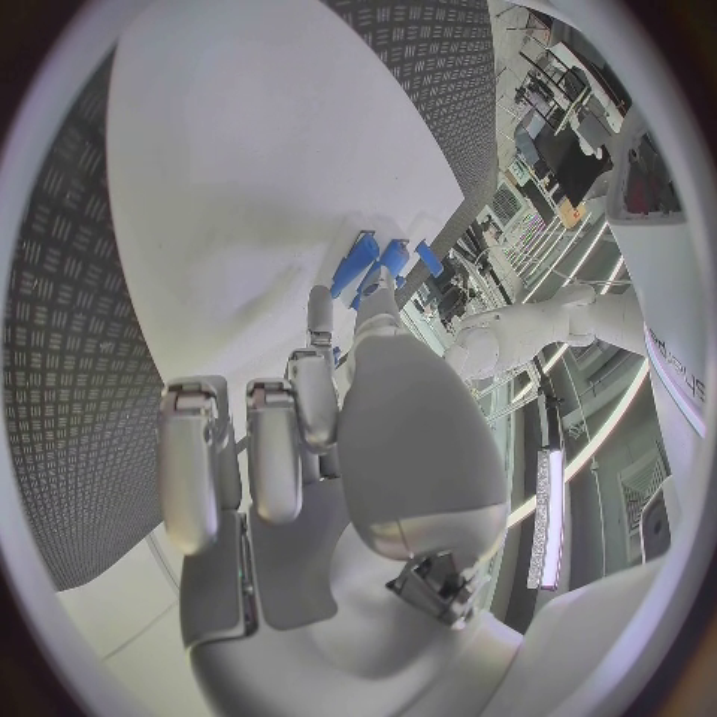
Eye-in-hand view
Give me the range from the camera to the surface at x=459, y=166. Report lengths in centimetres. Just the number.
16.7
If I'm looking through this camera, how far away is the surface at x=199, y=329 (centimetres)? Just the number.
8.5
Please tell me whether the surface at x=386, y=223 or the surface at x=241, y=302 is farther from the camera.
surface at x=386, y=223
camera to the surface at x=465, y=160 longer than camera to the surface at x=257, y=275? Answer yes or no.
yes
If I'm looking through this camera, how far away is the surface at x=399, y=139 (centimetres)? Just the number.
8.7
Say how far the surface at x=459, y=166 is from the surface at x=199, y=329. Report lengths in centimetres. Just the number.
26.8
